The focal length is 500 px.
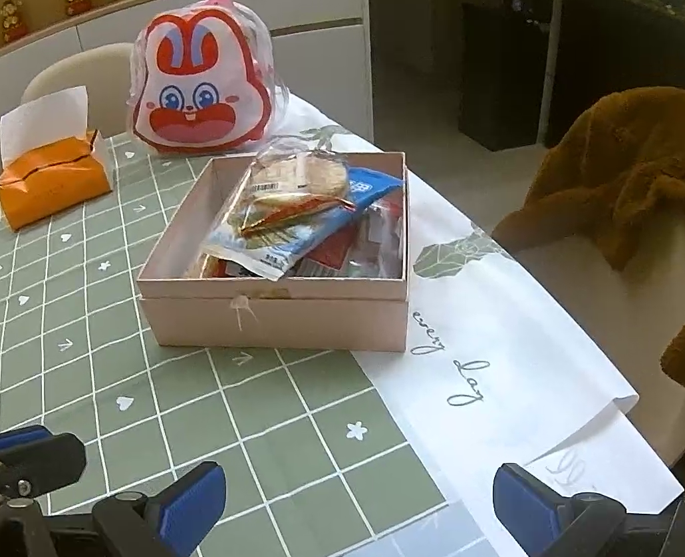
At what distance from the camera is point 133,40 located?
1.203 m

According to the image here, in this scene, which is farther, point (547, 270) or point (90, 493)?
point (547, 270)

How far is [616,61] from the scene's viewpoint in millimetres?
1700

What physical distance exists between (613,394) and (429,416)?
0.132 meters

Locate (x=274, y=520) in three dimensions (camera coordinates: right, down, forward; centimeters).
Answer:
(-4.1, 14.1, 26.5)

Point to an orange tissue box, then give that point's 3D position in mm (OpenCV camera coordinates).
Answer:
(53, 183), at (-370, -135, 557)

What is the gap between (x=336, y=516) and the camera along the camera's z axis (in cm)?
26.6

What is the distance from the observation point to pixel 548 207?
0.701 metres

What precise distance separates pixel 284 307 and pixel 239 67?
391mm

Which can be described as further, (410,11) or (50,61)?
(410,11)

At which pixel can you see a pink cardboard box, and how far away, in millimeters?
(279, 319), 350 millimeters

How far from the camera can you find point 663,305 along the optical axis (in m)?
0.564

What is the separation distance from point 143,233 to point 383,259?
284 mm

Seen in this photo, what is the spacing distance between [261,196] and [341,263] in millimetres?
81

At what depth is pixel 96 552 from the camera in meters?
0.070

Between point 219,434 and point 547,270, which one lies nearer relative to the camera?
point 219,434

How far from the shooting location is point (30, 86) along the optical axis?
3.154 ft

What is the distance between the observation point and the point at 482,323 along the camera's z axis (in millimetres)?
375

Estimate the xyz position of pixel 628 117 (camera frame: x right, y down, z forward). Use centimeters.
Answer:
(39.1, -23.9, 58.7)
